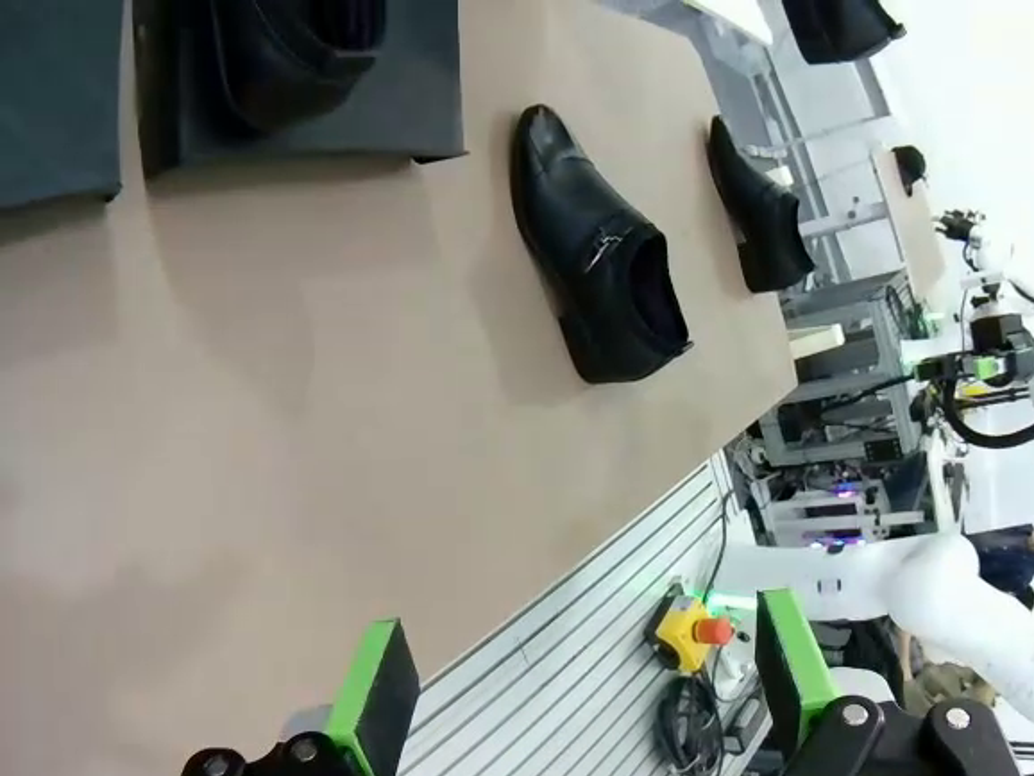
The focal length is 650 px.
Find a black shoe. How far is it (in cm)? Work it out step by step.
Position in the image: (598, 249)
Edges: (538, 262), (644, 219)
Size in pixels = √((644 - 538)² + (262 - 219)²) = 114 px
Physical size ≈ 10.1 cm
Distance = focal length · physical size / size in pixels = 650 · 10.1 / 114 = 57.6 cm
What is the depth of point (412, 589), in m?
0.435
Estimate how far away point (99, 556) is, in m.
0.277
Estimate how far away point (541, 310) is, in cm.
56.8
